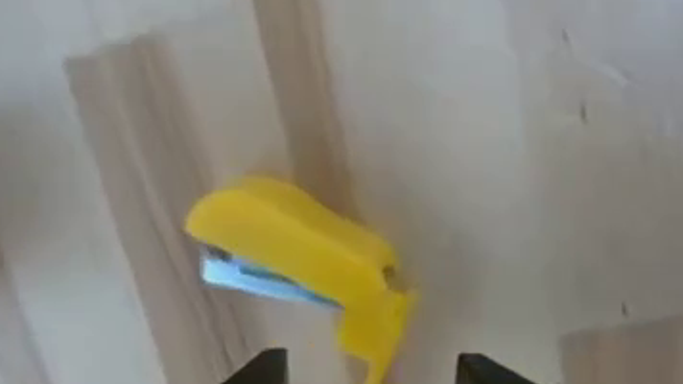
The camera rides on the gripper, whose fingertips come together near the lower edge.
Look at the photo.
what's the forward distance to the small yellow stapler remover at (298, 267) from the fingertips along the gripper's axis -> 0.011 m
How far vertically does the small yellow stapler remover at (298, 267) sit from the gripper's forward line, in the gripper's own frame? -> Up by 0.016 m
sideways move needed to align with the small yellow stapler remover at (298, 267)? -> Left by 0.014 m
